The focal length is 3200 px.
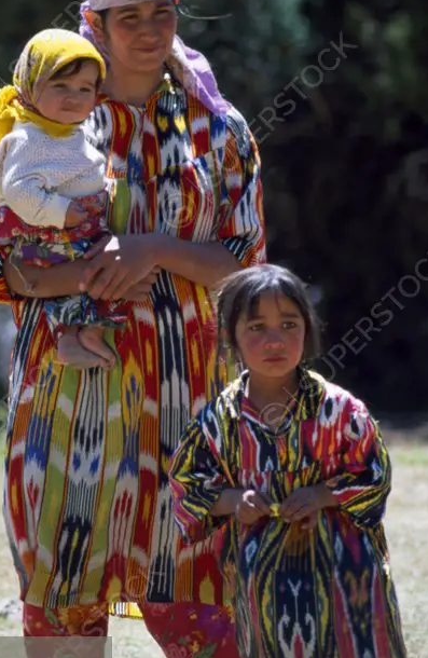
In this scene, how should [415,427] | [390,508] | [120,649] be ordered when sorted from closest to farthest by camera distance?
1. [120,649]
2. [390,508]
3. [415,427]

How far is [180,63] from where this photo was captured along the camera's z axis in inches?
311

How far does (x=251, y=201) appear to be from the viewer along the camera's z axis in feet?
25.9

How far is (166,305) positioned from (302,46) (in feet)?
53.5

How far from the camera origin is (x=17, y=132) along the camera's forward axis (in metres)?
7.45

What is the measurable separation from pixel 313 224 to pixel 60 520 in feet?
57.0

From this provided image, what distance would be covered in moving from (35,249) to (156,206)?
358mm

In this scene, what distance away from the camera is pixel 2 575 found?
13382mm

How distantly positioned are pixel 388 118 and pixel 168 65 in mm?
15349

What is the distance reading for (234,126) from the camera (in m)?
7.98

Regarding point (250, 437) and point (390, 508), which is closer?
point (250, 437)

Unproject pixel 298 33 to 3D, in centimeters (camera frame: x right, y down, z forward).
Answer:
(62, -219, 2372)

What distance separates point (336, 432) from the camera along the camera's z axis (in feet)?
22.0

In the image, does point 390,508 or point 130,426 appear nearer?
point 130,426

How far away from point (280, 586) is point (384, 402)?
730 inches

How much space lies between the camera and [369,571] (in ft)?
21.9

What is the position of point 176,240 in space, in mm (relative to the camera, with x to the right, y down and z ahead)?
(-90, -213, 7653)

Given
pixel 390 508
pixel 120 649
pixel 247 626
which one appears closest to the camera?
pixel 247 626

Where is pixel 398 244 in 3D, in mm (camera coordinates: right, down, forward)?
(1403, -644, 24341)

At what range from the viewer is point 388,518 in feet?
48.3

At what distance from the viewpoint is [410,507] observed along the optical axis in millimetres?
15233

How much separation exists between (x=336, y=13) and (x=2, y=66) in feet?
10.2

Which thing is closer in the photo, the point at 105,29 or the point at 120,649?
the point at 105,29
